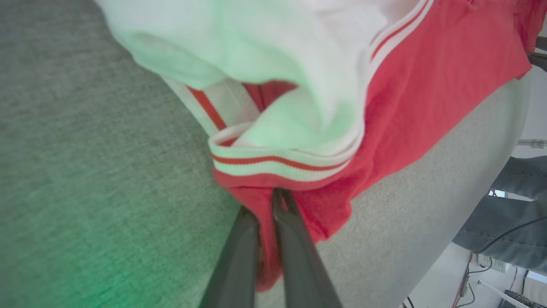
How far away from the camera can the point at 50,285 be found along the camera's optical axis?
0.234 feet

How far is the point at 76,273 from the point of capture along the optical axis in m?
0.074

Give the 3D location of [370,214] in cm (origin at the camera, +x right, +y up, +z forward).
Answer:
(6.8, -4.7, 14.6)

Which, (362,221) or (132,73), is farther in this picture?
(362,221)

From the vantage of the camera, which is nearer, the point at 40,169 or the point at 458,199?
the point at 40,169

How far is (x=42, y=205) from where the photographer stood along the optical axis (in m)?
0.069

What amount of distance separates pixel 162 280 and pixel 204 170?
0.050m

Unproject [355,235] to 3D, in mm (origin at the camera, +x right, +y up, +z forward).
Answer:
(55, -59, 140)

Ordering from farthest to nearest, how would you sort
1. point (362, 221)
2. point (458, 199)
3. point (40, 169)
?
1. point (458, 199)
2. point (362, 221)
3. point (40, 169)

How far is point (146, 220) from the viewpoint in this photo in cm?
8.3

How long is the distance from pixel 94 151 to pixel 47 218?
0.094 feet

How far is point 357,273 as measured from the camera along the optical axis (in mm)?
146

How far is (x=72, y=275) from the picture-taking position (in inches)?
2.91

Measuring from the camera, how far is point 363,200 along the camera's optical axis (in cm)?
14.1

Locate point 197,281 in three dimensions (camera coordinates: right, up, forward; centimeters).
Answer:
(-3.5, -6.1, 9.4)

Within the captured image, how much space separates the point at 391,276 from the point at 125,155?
0.698ft

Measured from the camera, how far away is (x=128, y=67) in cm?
7.8

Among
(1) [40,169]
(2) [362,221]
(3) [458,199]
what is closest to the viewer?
(1) [40,169]

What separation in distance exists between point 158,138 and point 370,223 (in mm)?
143

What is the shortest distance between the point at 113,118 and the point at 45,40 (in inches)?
1.32

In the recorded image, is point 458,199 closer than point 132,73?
No

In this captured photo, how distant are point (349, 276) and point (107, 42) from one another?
0.183 metres

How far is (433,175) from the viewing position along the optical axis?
0.185 meters
